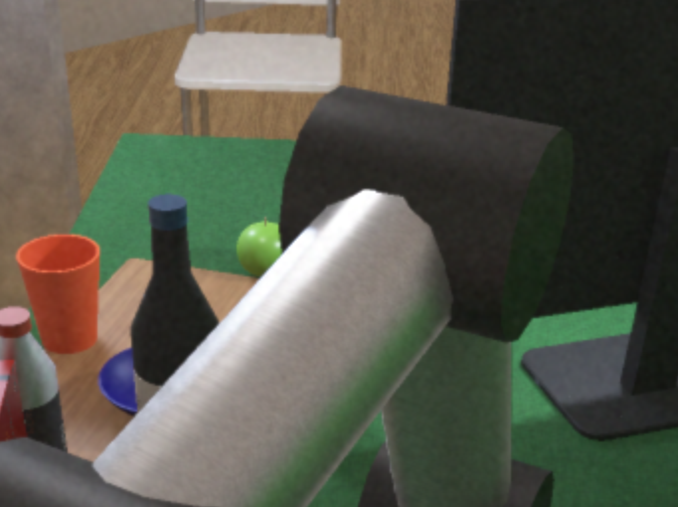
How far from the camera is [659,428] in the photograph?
1103mm

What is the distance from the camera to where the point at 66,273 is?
114.2cm

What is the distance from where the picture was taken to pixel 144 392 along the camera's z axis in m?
0.904

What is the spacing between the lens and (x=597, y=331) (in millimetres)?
1281

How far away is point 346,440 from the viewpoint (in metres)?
0.410

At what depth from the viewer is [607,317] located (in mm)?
1311
